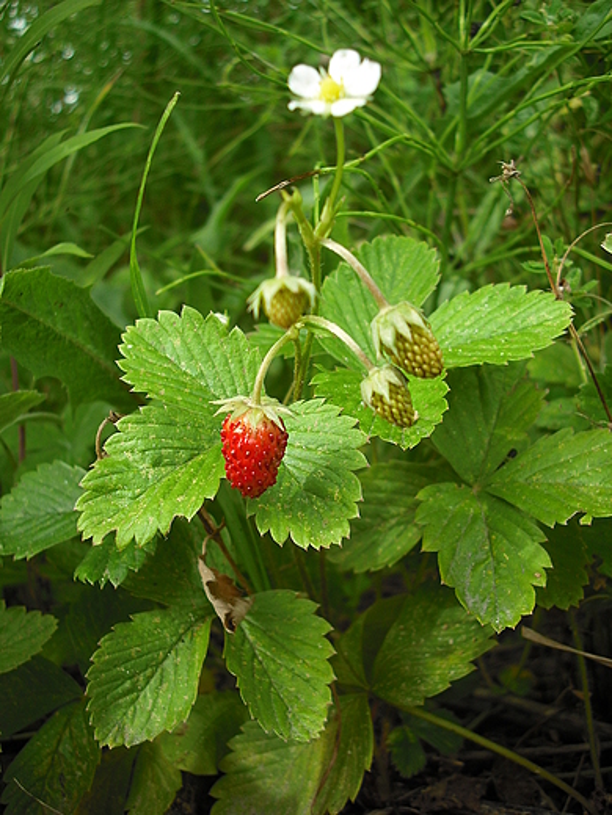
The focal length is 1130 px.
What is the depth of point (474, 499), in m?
0.237
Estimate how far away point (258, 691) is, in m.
0.219
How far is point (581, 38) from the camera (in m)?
0.261
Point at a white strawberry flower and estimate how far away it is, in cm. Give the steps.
Location: (335, 85)
Endpoints: (289, 102), (380, 71)
Span in pixels = √((380 − 289)² + (102 − 71)²) = 96 px
Real span ≈ 1.6 cm
Depth = focal length × real span / span in pixels = 1130 × 1.6 / 96 = 18.8 cm
